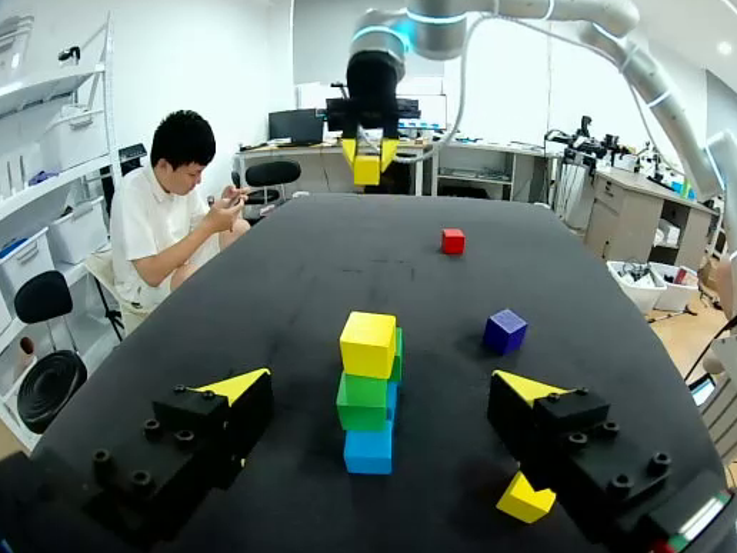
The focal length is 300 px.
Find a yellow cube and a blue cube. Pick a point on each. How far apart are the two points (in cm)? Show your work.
Yellow cube: at (370, 333), depth ≈ 18.4 cm
Blue cube: at (367, 450), depth ≈ 16.6 cm
Offset across the image ≈ 7.6 cm
Depth offset = 18.4 − 16.6 = 1.8 cm
Distance = √(offset across the image² + depth offset²) = √(7.6² + 1.8²) = 7.8 cm
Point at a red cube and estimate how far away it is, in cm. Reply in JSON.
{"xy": [453, 237], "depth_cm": 46.4}
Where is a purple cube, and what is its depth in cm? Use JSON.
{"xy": [503, 336], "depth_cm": 26.8}
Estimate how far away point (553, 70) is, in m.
2.183
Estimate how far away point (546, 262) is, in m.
0.444
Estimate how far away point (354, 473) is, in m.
0.176
